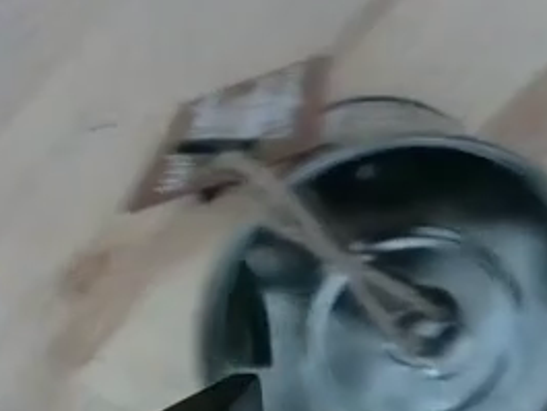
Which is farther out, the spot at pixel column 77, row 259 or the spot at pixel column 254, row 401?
The spot at pixel column 77, row 259
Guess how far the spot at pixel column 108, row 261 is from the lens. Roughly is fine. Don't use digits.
Twenty-one centimetres
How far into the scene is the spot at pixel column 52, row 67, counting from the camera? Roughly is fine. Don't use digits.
Twenty centimetres
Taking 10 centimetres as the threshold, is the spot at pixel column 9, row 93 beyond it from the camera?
Yes
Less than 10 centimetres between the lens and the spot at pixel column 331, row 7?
No
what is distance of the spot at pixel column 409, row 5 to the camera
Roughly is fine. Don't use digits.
Nineteen centimetres
